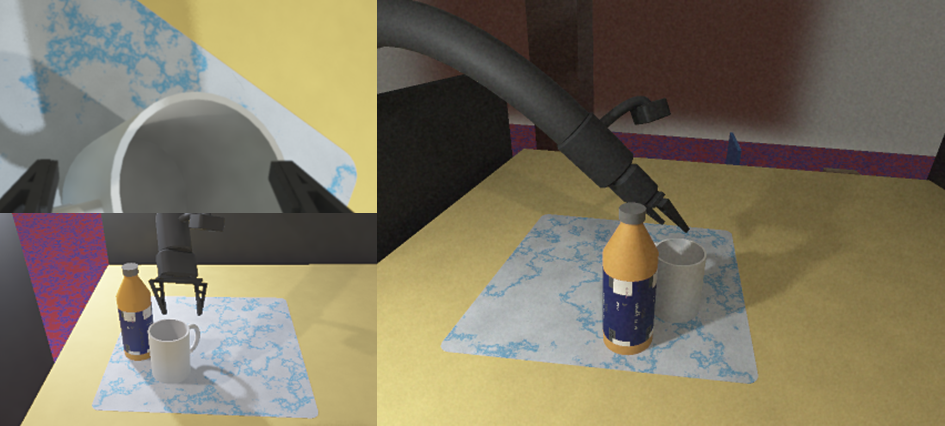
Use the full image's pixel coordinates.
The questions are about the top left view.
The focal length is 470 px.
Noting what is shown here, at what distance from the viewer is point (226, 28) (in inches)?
12.40

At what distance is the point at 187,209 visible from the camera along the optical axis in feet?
0.88

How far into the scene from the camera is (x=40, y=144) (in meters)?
0.25

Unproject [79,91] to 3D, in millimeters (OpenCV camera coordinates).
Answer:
(-62, -8, 262)

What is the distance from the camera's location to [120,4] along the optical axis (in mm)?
286

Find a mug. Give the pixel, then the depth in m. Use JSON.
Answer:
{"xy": [177, 196], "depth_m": 0.269}

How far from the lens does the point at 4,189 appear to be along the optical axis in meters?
0.23

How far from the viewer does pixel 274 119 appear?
1.029ft

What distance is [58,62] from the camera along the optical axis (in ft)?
0.85

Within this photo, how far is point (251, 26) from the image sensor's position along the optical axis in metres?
0.32
